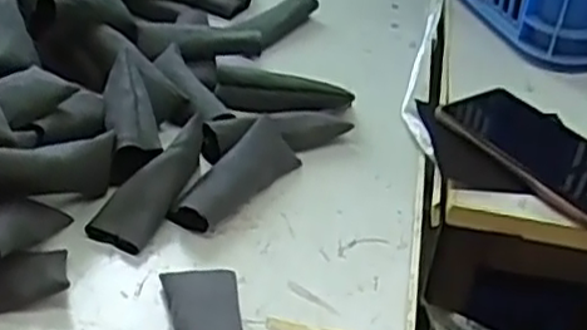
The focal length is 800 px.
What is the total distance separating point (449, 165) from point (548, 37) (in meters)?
0.197

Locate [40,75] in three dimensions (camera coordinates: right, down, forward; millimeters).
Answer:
(-170, -60, 528)

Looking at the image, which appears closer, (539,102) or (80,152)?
(80,152)

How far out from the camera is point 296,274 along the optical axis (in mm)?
482

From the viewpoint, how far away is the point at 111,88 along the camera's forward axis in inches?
22.19

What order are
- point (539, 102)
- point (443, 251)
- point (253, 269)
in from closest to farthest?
point (253, 269) < point (443, 251) < point (539, 102)

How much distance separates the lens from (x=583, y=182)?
804 millimetres

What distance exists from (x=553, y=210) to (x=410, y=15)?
0.913ft

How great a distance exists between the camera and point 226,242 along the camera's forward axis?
503mm

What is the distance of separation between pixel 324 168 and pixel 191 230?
0.118m

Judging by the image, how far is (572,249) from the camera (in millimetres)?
551

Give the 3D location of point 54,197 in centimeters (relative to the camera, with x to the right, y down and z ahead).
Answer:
(-15.6, 2.1, 51.3)

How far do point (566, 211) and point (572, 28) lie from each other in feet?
0.691

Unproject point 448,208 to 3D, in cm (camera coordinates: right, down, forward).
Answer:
(10.4, 3.0, 54.9)

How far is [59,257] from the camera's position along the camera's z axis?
0.465 m

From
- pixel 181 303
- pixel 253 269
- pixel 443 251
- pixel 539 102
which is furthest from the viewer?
pixel 539 102

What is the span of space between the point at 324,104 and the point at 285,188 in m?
0.094

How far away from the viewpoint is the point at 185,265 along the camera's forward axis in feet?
1.576

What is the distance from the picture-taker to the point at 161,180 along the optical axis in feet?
1.659

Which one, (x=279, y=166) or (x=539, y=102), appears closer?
(x=279, y=166)

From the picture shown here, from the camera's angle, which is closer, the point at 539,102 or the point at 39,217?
the point at 39,217

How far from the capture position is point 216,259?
0.492 m
